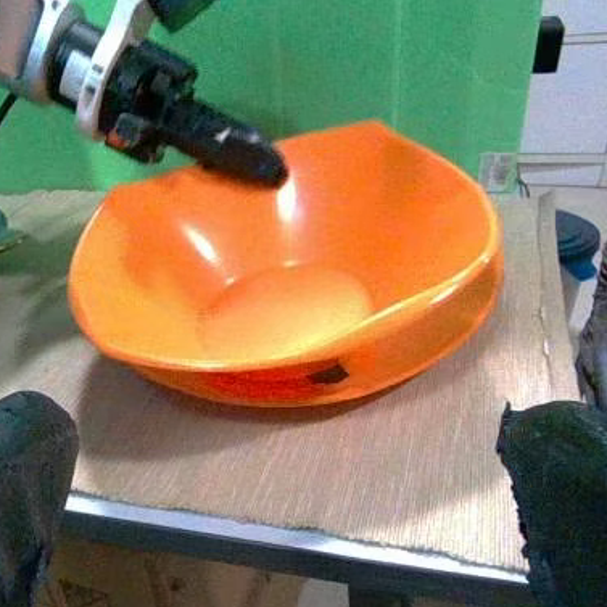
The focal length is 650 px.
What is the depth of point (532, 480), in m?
0.087
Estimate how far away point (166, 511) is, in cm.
25.5
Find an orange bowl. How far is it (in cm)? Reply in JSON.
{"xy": [327, 287], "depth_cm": 36.4}
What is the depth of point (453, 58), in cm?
43.5
